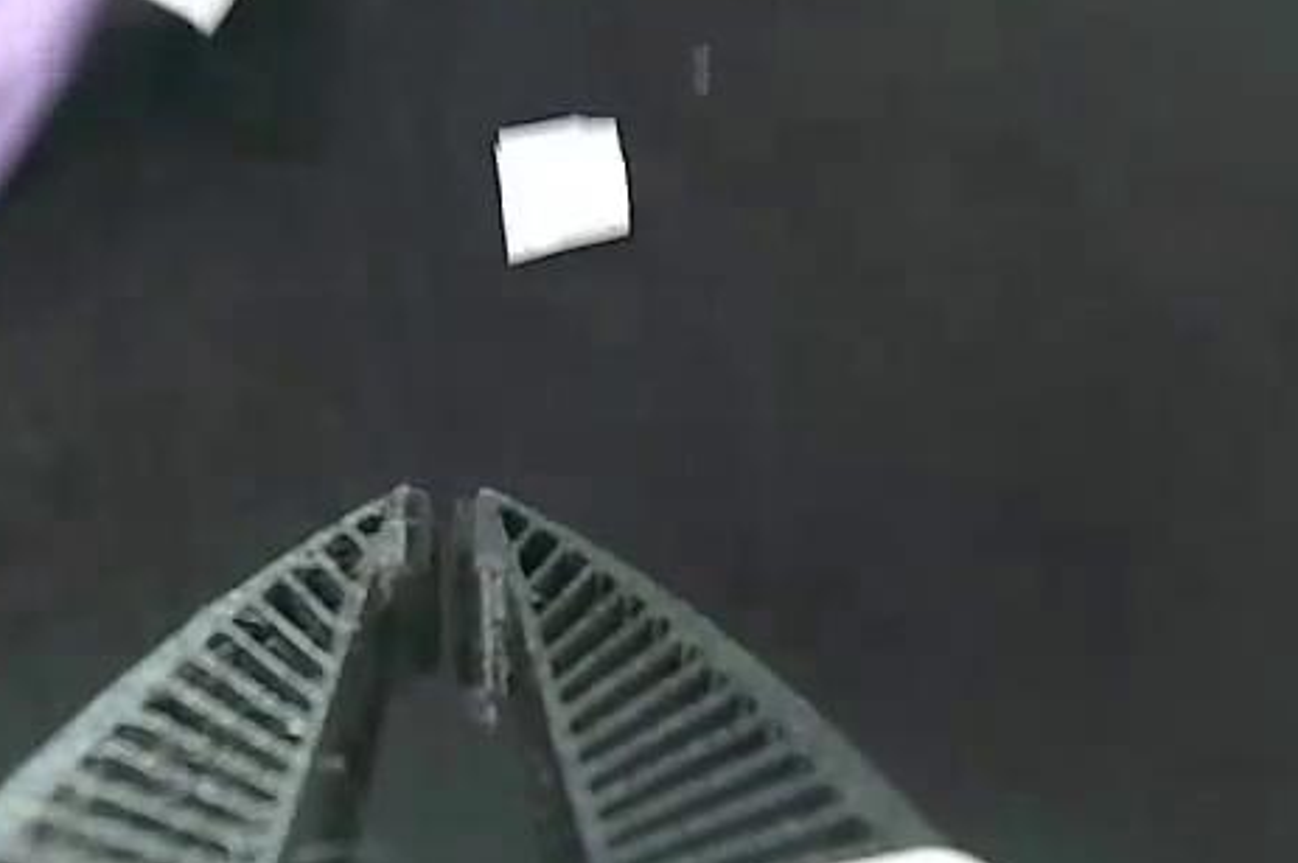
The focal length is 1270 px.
Input: What's the z-distance of the white scrap from the camera?
Output: The range from the camera to the white scrap is 220 mm.
Input: Give your best guess for how wide the white scrap is.
Output: The physical width of the white scrap comes out to 23 mm.
